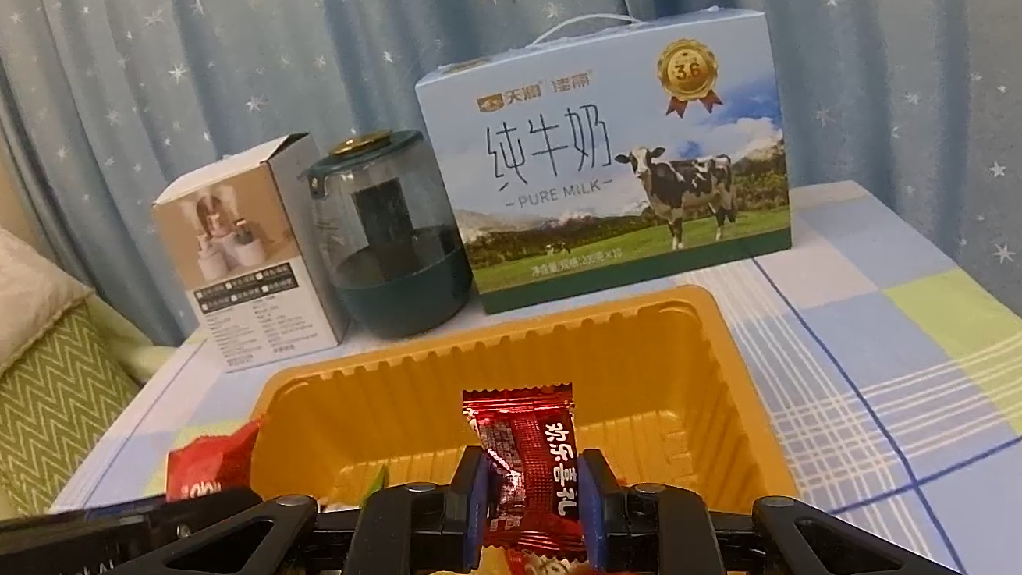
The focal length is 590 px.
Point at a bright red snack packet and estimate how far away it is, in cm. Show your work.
Position in the image: (523, 429)
Endpoints: (516, 389), (529, 550)
Apparent size = sqrt((529 - 516)^2 + (550 - 389)^2) = 162 px
Actual size: about 4.3 cm
Depth = focal length * actual size / apparent size = 590 * 4.3 / 162 = 15.7 cm
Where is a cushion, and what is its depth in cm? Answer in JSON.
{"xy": [50, 408], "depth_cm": 85.2}
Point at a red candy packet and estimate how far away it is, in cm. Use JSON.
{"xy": [211, 464], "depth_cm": 17.7}
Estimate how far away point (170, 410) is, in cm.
49.2
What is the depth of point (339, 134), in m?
0.775
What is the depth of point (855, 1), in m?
0.497
